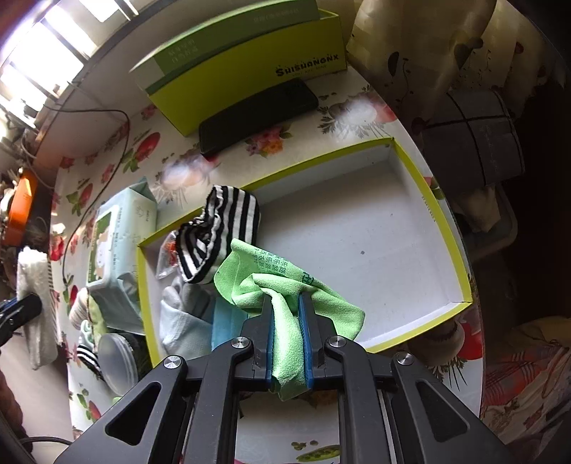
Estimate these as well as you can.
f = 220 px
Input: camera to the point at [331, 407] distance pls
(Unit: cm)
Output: 14.7 centimeters
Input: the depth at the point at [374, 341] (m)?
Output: 0.148 meters
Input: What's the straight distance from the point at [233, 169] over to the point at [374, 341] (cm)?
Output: 22.5 centimeters
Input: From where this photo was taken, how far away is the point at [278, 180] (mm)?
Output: 184 millimeters
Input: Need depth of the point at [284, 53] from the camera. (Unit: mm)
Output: 206 millimeters
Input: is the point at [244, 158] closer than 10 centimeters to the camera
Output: no
